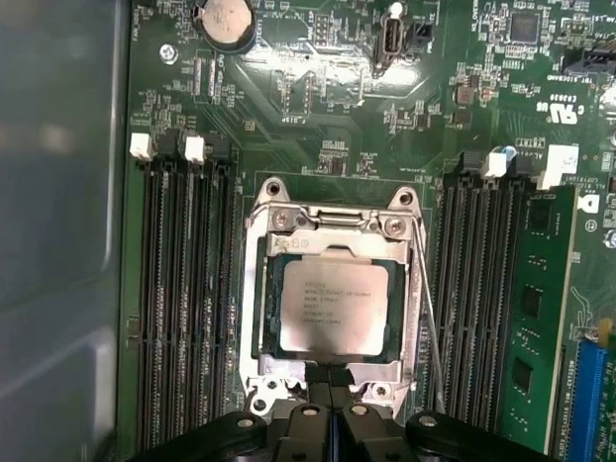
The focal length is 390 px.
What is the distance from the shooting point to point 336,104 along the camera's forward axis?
16.5 cm

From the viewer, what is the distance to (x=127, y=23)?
0.523ft

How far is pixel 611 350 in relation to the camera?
0.16 meters

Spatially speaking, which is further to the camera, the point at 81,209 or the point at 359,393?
the point at 359,393

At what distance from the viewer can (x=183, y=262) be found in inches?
6.51

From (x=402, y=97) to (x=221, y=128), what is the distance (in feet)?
0.25

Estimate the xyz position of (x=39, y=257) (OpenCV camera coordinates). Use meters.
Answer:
(-0.081, 0.008, 0.117)

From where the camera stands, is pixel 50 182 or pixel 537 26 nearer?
pixel 50 182

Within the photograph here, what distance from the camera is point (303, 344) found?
0.16 metres

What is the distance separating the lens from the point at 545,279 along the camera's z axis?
0.15 metres

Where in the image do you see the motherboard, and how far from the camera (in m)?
(316, 101), 0.165 m

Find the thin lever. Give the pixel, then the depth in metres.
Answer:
(431, 323), 0.170 metres

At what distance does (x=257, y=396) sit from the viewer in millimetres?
170

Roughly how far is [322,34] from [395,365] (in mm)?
144

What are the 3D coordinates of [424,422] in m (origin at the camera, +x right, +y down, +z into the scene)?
(0.031, 0.052, 0.105)

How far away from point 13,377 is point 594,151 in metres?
0.23

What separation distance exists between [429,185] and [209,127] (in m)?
0.10

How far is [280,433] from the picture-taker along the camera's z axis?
0.345 ft

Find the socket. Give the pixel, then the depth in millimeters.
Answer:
[255,289], 167 millimeters

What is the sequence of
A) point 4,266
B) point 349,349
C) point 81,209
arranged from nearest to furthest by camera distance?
point 4,266, point 81,209, point 349,349
